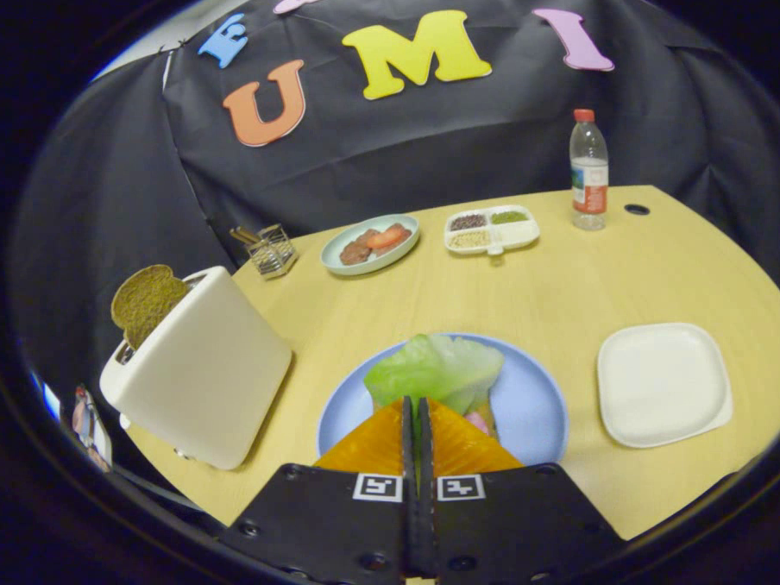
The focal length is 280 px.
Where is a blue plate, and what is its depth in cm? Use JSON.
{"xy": [525, 396], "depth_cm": 20.3}
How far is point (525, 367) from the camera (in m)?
0.219
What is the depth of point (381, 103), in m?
0.613
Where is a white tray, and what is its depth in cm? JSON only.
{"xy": [512, 234], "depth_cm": 44.4}
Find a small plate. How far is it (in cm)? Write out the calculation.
Position in the image: (329, 255)
Endpoints: (323, 264), (419, 226)
Apparent span = √((419 - 323)² + (264 - 226)²) = 103 px
Physical span ≈ 21.1 cm
Depth = focal length · physical span / apparent span = 280 · 21.1 / 103 = 57.4 cm
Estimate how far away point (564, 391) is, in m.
0.209
